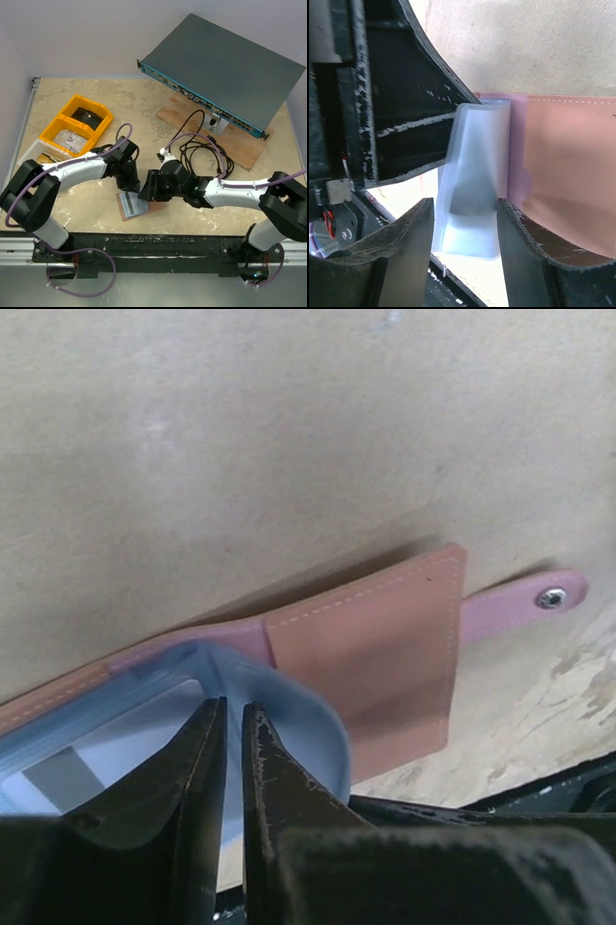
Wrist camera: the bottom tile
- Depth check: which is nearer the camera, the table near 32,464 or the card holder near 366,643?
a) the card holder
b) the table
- b
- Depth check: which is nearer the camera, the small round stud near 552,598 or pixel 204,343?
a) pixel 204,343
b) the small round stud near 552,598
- a
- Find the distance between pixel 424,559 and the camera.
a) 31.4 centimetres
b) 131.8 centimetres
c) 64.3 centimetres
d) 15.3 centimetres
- d
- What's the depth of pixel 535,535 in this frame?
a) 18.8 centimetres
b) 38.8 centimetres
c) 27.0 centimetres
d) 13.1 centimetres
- a
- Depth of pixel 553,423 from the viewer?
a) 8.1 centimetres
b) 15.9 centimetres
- b
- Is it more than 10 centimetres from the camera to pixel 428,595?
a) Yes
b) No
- a
